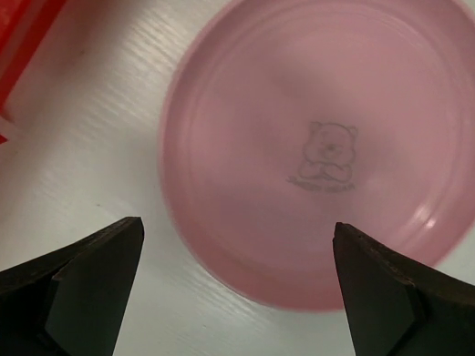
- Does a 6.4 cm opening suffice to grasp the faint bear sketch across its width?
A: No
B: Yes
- B: Yes
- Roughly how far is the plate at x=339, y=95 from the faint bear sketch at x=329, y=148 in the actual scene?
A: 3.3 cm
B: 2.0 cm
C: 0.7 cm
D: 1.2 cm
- A: 3.3 cm
